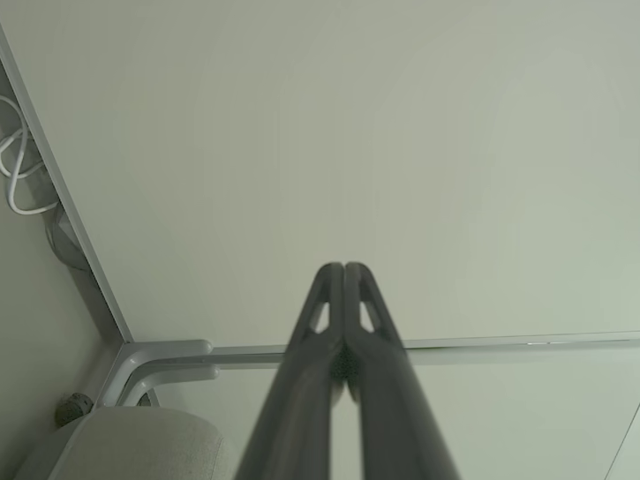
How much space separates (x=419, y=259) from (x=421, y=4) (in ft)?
1.39

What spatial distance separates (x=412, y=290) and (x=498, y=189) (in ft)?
0.84

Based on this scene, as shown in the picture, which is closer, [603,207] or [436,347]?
[603,207]

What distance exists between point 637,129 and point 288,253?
24.28 inches

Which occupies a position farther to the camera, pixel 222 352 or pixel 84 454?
pixel 222 352

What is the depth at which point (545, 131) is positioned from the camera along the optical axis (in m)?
0.65

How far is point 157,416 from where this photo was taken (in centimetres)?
70.5

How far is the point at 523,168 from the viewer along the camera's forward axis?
68.6 centimetres

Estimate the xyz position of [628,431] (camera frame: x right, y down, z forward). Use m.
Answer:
(0.764, 0.476, 0.988)

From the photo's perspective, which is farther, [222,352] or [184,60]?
[222,352]

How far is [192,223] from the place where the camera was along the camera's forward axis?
77.8 cm

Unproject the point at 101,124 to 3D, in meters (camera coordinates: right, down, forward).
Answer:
(-0.333, -0.178, 0.690)

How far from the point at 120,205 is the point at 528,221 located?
2.328 feet

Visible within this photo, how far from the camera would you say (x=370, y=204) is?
74.0 cm

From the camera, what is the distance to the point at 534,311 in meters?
0.84

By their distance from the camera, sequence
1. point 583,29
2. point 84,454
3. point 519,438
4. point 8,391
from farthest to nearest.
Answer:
1. point 519,438
2. point 8,391
3. point 84,454
4. point 583,29

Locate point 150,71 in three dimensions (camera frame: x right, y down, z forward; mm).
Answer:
(-242, -244, 642)

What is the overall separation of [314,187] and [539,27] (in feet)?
1.33

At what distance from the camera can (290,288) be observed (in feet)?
2.78

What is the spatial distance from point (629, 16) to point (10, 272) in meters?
1.01

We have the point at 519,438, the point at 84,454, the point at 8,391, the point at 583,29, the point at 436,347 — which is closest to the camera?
the point at 583,29

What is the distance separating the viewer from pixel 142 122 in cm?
68.3

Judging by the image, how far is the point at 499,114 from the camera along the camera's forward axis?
2.109ft
